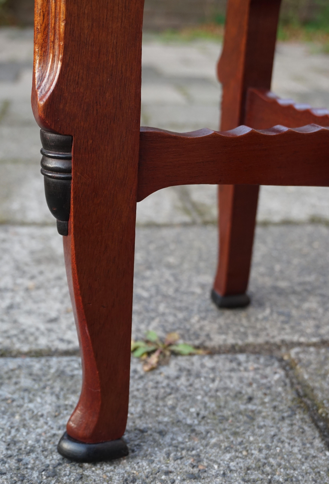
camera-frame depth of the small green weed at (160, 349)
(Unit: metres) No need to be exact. 0.65m
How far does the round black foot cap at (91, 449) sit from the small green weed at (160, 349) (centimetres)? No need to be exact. 15cm
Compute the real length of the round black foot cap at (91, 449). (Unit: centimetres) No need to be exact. 5cm
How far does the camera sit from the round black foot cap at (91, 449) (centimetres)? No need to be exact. 52cm
